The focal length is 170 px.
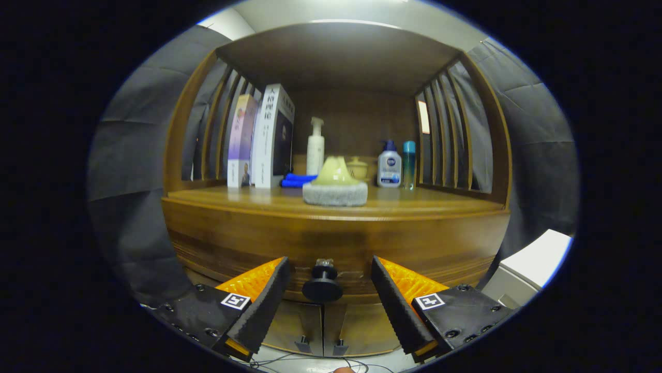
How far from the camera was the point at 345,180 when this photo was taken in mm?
174

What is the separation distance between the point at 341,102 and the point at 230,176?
1.368 ft

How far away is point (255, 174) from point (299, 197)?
0.151 metres

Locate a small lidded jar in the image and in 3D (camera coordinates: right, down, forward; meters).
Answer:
[358,168], at (0.055, -0.069, 0.403)

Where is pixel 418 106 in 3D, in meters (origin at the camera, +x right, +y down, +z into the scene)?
(0.272, -0.328, 0.438)

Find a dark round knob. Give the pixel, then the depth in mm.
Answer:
(322, 284), 115 mm

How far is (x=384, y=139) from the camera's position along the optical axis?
1.590 ft

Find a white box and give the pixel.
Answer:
[532, 261]

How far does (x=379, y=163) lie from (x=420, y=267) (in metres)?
0.317

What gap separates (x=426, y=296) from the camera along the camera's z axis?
0.064 m

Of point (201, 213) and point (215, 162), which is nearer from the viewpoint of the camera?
point (201, 213)

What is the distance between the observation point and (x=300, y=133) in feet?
1.592

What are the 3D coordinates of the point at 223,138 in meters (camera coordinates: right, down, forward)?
(-0.259, -0.146, 0.310)

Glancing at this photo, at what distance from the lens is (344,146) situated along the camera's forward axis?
19.31 inches

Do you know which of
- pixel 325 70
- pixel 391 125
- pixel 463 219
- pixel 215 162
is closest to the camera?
pixel 463 219

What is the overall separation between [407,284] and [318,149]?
0.370 metres

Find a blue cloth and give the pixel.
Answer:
(296, 180)

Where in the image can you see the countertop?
(414,204)

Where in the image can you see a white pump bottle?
(315,147)

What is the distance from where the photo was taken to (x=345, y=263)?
0.496ft

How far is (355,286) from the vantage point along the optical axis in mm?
152

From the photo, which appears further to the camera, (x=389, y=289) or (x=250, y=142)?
(x=250, y=142)

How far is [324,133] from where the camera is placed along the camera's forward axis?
48.7 centimetres
